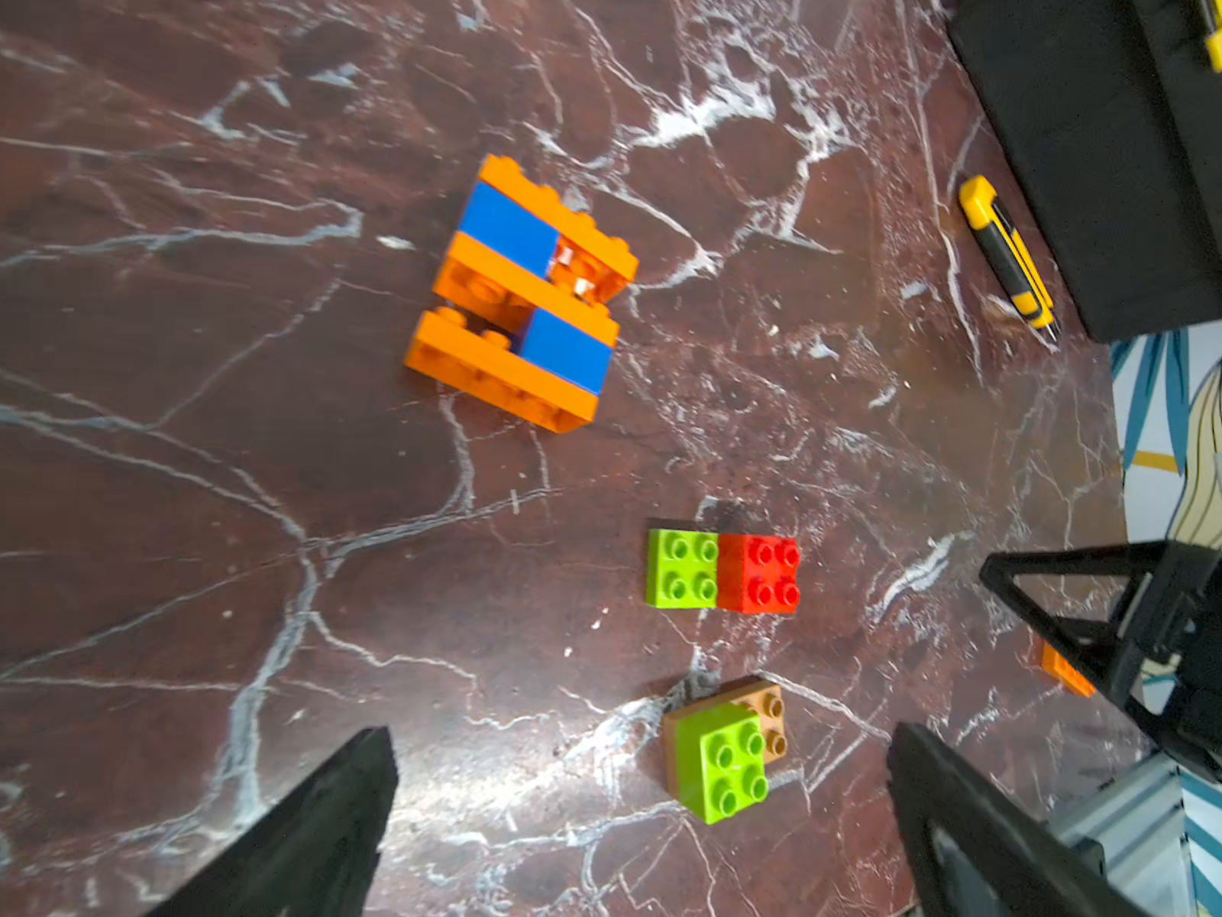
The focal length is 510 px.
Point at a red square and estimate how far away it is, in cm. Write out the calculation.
Location: (756, 562)
Edges: (718, 573), (796, 575)
Size in the image = sqrt((796 - 718)**2 + (575 - 573)**2) = 78 px
Real size ~ 3.6 cm
Distance from the camera = focal length * real size / size in the image = 510 * 3.6 / 78 = 23.5 cm
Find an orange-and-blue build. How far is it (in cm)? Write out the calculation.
Location: (531, 269)
Edges: (444, 259), (618, 331)
Size in the image = sqrt((618 - 444)**2 + (331 - 259)**2) = 188 px
Real size ~ 6.4 cm
Distance from the camera = focal length * real size / size in the image = 510 * 6.4 / 188 = 17.4 cm
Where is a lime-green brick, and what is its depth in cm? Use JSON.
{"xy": [679, 552], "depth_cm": 22.7}
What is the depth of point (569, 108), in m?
0.231
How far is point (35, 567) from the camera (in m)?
0.134
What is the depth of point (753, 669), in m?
0.256
